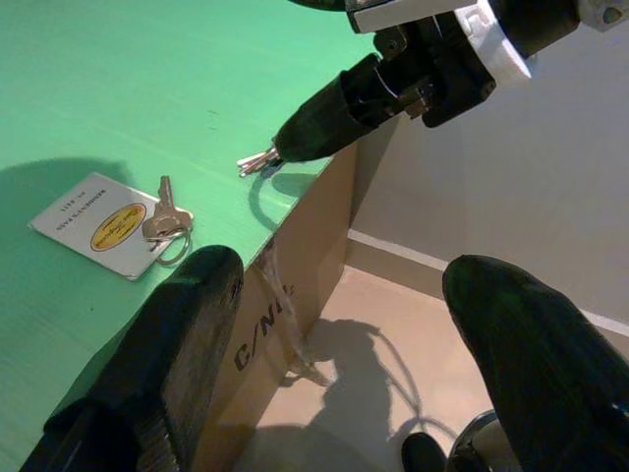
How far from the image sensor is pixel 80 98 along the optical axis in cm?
29.4

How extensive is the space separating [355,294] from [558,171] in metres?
0.454

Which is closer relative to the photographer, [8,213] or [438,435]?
[8,213]

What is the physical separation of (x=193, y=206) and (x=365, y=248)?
0.620m

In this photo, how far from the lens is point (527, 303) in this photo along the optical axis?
72mm

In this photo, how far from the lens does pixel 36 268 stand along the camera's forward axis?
0.680 feet

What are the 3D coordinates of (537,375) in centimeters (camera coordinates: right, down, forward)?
(3.7, 2.3, 6.7)

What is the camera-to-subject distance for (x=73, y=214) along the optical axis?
0.746 feet

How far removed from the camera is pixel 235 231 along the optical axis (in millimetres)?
228

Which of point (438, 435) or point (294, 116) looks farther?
point (438, 435)

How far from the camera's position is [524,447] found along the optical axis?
0.236 feet

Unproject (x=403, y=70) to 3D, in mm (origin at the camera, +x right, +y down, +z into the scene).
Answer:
(34, -67, 162)

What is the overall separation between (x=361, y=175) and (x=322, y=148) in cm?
50.0

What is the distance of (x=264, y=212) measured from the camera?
0.236 meters

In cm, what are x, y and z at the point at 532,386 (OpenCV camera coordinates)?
(3.6, 2.6, 6.8)

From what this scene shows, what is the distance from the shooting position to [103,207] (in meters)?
0.231

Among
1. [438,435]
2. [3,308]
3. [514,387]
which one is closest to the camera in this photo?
[514,387]

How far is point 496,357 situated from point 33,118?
0.329 m

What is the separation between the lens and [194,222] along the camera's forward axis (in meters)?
0.230

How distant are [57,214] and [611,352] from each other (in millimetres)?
256

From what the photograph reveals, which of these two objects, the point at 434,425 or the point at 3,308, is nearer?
the point at 3,308

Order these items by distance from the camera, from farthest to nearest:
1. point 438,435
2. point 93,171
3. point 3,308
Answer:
point 438,435, point 93,171, point 3,308

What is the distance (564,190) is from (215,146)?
1.598 ft
